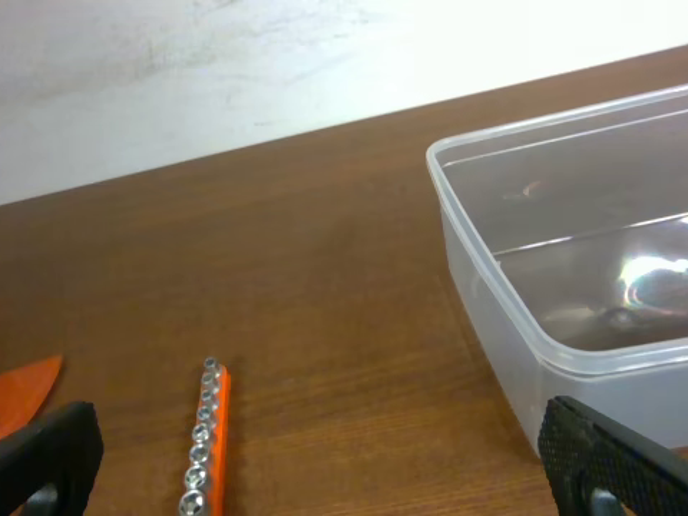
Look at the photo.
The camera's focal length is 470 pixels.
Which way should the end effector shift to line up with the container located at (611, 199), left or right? right
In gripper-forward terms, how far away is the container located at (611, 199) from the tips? approx. 9.5in
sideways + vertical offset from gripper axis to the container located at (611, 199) 7.9in to the right, then 1.3in down
